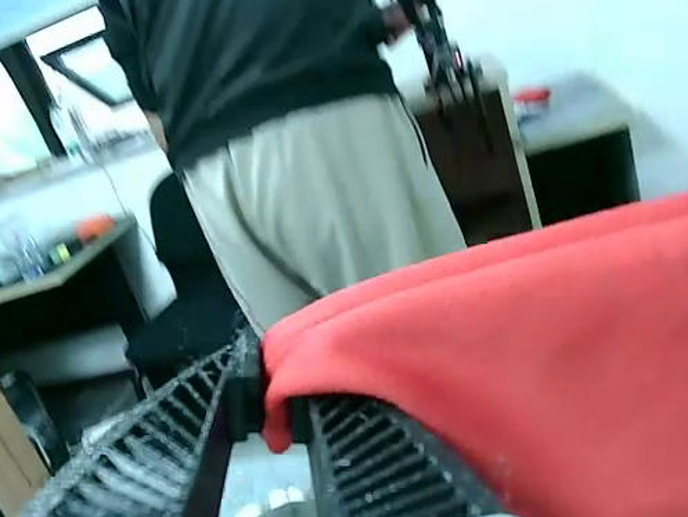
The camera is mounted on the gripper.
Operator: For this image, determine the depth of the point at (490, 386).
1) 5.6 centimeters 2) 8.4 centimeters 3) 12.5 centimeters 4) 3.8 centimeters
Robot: 3
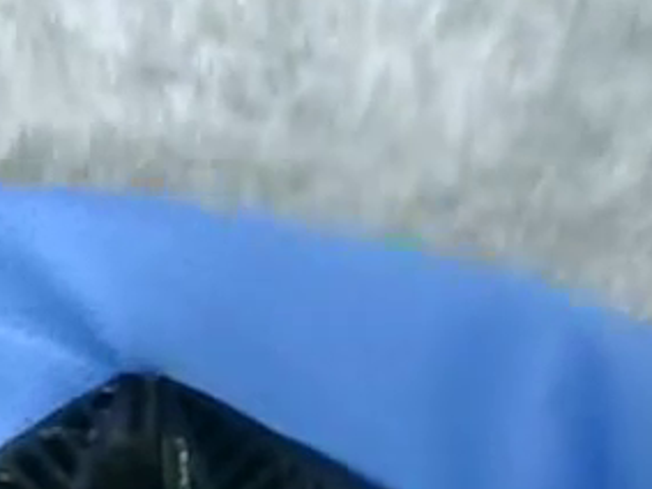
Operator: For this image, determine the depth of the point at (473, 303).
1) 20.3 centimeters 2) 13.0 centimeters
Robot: 2
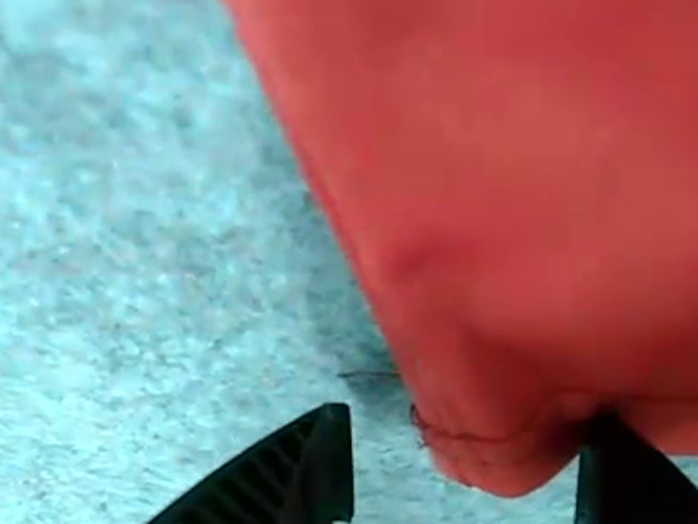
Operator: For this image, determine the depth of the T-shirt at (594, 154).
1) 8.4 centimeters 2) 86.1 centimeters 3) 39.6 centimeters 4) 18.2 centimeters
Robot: 1
